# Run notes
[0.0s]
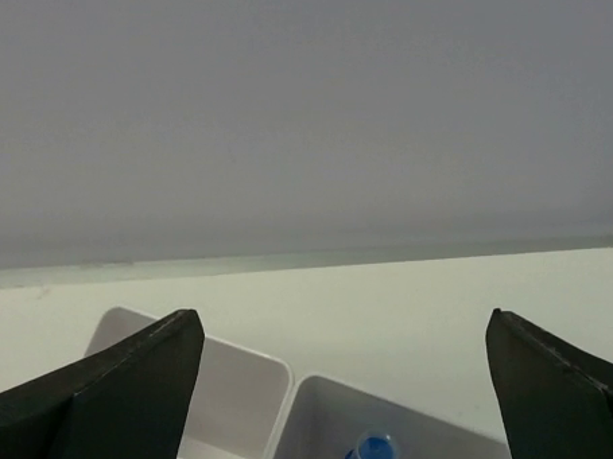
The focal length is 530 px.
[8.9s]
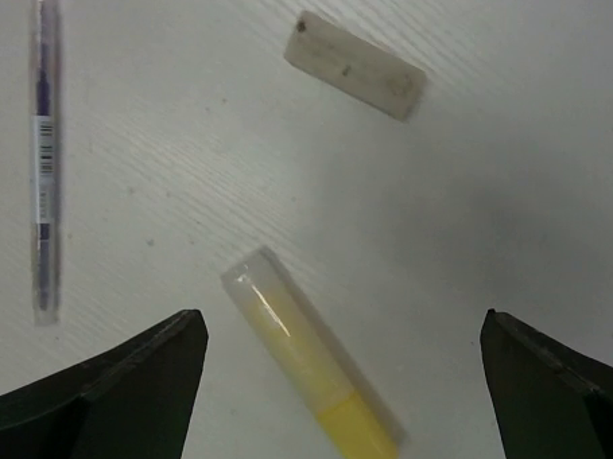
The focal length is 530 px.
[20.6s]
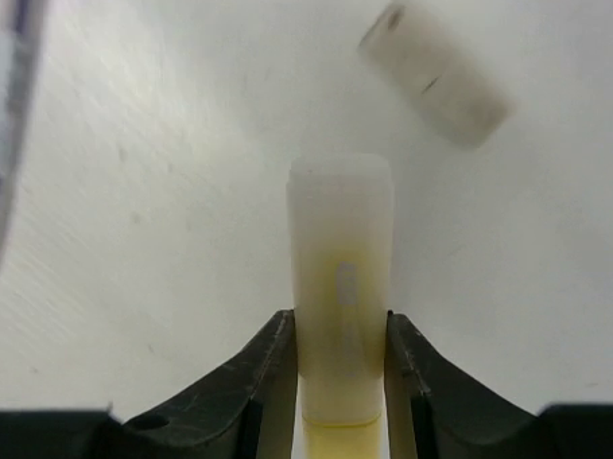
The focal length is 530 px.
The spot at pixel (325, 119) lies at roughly 20.5 centimetres from the camera.
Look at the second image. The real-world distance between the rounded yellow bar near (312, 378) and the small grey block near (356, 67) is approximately 13.6 centimetres.
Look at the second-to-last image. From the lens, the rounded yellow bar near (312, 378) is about 23.9 centimetres away.
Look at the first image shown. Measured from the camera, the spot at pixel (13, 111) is 33.9 centimetres away.
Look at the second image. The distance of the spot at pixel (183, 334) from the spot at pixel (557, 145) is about 16.6 centimetres.
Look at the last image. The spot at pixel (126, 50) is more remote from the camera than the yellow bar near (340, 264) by 7.0 centimetres.
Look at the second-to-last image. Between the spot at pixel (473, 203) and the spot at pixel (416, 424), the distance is 11.0 centimetres.
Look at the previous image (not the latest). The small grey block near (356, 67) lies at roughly 20.8 centimetres from the camera.
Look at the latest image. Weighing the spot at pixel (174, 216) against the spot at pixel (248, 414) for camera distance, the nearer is the spot at pixel (248, 414).
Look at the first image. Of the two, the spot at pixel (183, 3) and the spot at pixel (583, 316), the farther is the spot at pixel (583, 316).
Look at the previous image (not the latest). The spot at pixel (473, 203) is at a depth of 22.2 centimetres.
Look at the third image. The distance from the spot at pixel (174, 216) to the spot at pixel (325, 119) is 7.2 centimetres.
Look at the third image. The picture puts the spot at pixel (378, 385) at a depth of 14.4 centimetres.
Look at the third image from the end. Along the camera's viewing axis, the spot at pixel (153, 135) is 36.4 centimetres out.
